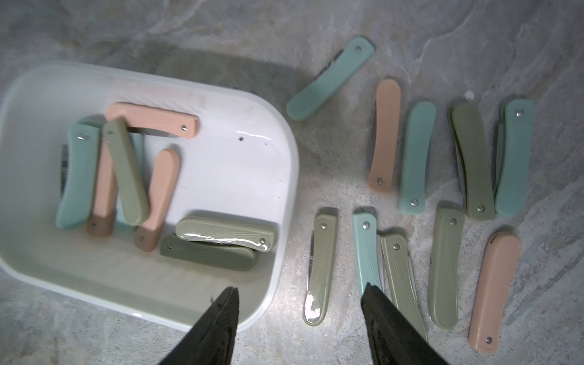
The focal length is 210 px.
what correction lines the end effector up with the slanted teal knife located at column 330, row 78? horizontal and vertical 31 mm right and 81 mm up, then it's aligned.
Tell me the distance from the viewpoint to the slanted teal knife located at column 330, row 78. Approximately 198 mm.
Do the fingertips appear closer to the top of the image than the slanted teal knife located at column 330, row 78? No.
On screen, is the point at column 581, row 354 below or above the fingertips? The point at column 581, row 354 appears below the fingertips in the image.
